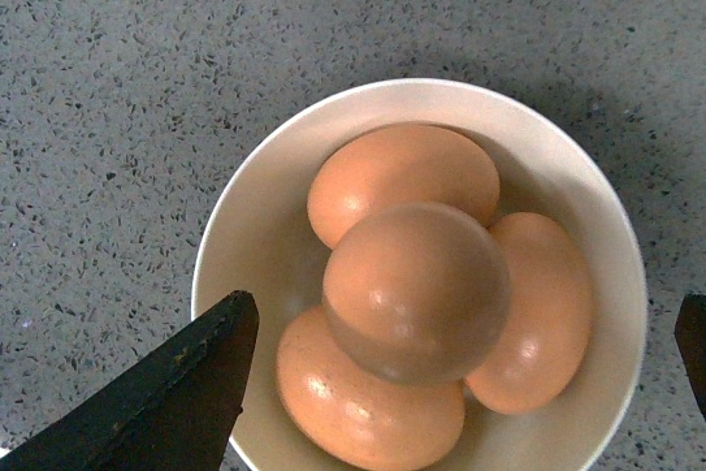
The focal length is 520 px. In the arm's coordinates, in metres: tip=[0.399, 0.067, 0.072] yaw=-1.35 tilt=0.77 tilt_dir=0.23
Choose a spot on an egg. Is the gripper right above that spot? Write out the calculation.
Egg: at (536, 355)
Going straight down, the gripper lands at: (457, 308)
Offset right in the picture ≈ 0.024 m
Offset up in the picture ≈ -0.012 m
Picture right, in the arm's axes = (cos(yaw), sin(yaw)) = (cos(-1.35), sin(-1.35)) = (0.219, -0.976)
Picture up, in the arm's axes = (-sin(yaw), cos(yaw)) = (0.976, 0.219)
Move = offset right * picture right + offset up * picture up = 0.024 * (0.219, -0.976) + (-0.012) * (0.976, 0.219) = (-0.006, -0.026) m
Goal = tip + move = (0.399, 0.067) + (-0.006, -0.026) = (0.393, 0.041) m
Distance to move = sqrt((-0.006)^2 + (-0.026)^2) = 0.027 m
Lined up (within 0.02 m)? 0.027 >= 0.02, so no
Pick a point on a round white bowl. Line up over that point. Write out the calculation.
Round white bowl: at (261, 250)
Going straight down, the gripper lands at: (457, 308)
Offset right in the picture ≈ -0.055 m
Offset up in the picture ≈ 0.017 m
Picture right, in the arm's axes = (cos(yaw), sin(yaw)) = (cos(-1.35), sin(-1.35)) = (0.219, -0.976)
Picture up, in the arm's axes = (-sin(yaw), cos(yaw)) = (0.976, 0.219)
Move = offset right * picture right + offset up * picture up = -0.055 * (0.219, -0.976) + 0.017 * (0.976, 0.219) = (0.005, 0.057) m
Goal = tip + move = (0.399, 0.067) + (0.005, 0.057) = (0.404, 0.124) m
Distance to move = sqrt(0.005^2 + 0.057^2) = 0.057 m
Already lined up (within 0.02 m)? 0.057 >= 0.02, so no
